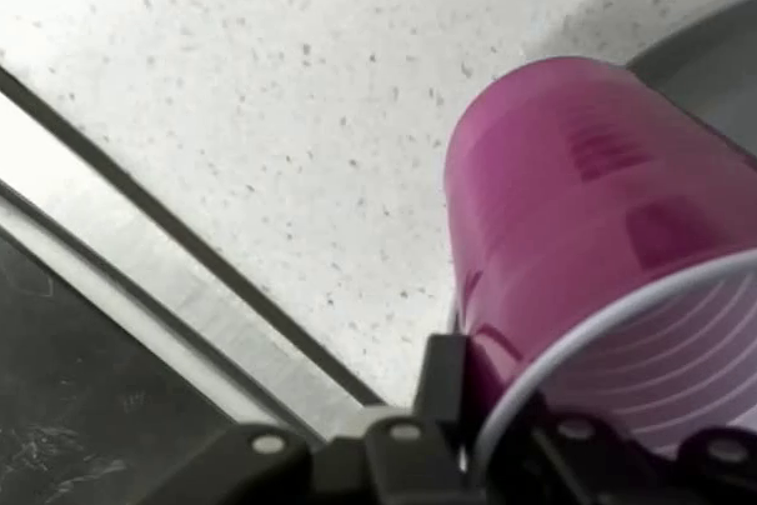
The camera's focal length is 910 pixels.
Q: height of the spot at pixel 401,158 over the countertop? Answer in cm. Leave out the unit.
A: 0.0
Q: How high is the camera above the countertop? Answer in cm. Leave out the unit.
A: 29.6
